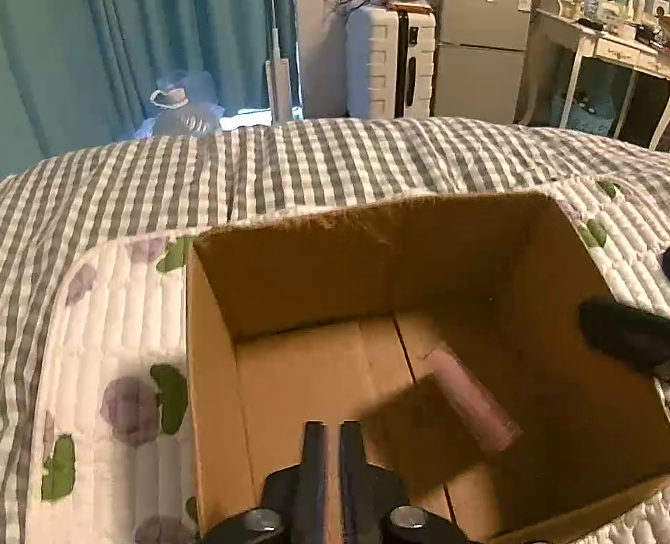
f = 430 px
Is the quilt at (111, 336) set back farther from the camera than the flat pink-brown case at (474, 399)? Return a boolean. true
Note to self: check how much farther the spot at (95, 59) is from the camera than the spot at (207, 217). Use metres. 1.210 m
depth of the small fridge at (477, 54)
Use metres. 1.542 m
